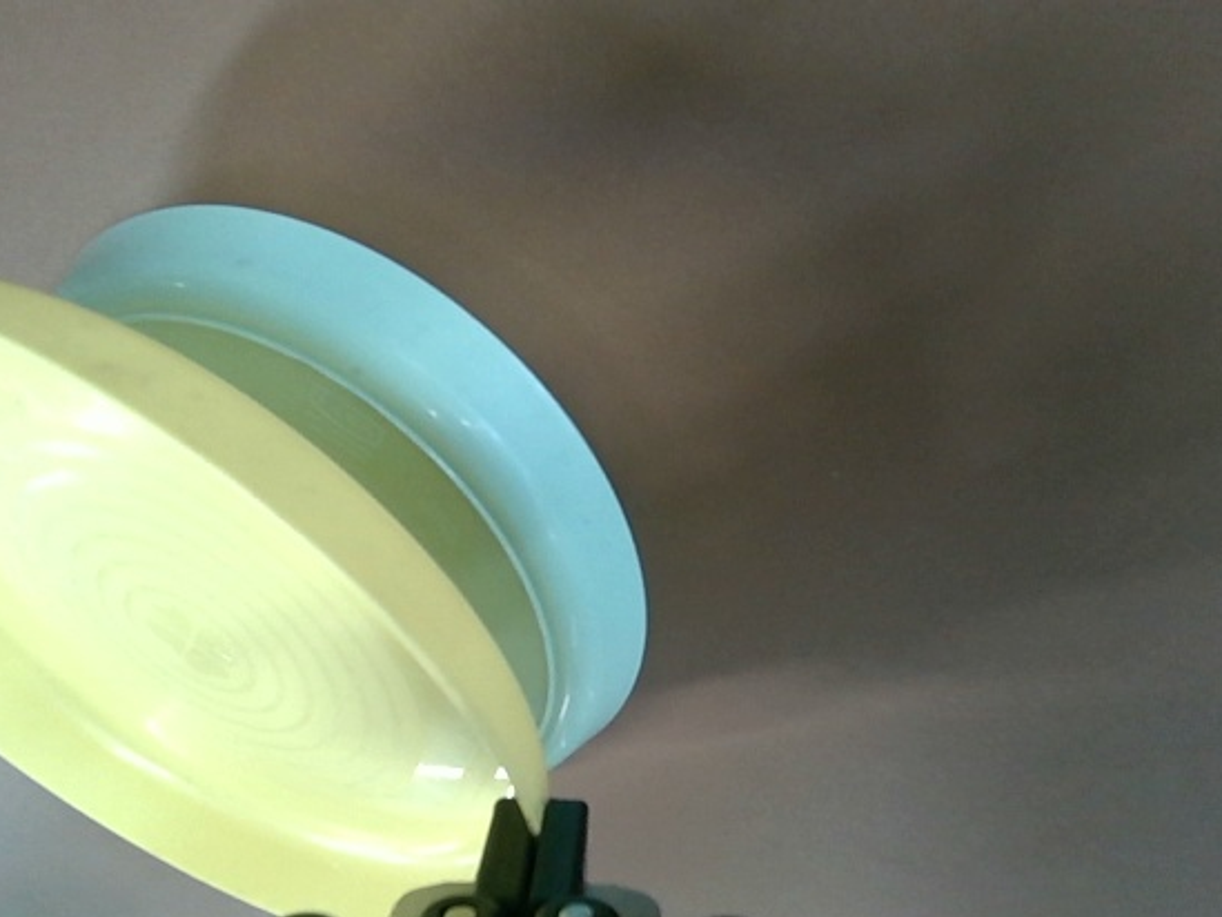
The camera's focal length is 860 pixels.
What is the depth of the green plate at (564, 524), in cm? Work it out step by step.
Actual span ≈ 15.3 cm
Opposite edges: (167, 207), (639, 660)
Apparent span = √((639 - 167)² + (660 - 207)²) = 654 px
Distance = focal length · actual span / apparent span = 860 · 15.3 / 654 = 20.1 cm
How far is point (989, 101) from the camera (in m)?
0.124
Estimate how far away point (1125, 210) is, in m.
0.126
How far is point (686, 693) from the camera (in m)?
0.224
